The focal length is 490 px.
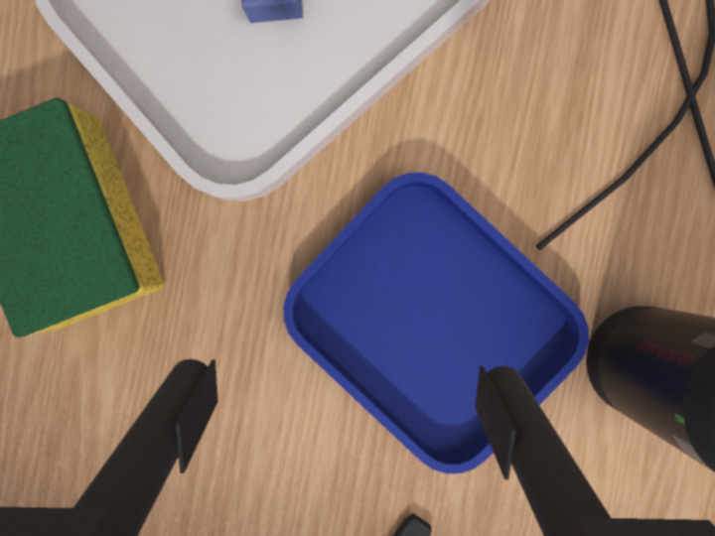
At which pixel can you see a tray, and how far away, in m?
(431,318), 0.259 m

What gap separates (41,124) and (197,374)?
0.606 feet

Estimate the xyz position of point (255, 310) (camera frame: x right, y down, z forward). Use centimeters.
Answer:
(-5.6, 2.3, 26.5)

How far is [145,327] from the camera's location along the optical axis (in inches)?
10.53

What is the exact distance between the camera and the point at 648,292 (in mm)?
259

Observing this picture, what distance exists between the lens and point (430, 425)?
0.261 m

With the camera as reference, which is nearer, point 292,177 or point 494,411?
point 494,411

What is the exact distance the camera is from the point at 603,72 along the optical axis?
0.257 metres

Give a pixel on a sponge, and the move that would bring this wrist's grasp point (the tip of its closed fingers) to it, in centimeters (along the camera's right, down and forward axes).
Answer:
(66,222), offset (-13.7, -5.2, 10.6)

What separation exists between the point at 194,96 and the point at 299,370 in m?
0.158

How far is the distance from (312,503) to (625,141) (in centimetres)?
25.8

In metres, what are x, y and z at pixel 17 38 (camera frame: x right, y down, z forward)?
(-0.186, -0.126, 0.266)

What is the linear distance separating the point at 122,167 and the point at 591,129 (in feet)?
0.831

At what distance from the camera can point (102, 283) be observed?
0.232 meters

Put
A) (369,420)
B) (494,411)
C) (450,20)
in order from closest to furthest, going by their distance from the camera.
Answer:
(494,411) < (450,20) < (369,420)

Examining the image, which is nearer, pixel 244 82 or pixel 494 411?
pixel 494 411

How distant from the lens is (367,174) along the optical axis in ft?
0.858

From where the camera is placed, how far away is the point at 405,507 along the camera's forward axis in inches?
10.45

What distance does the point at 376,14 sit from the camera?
0.256m
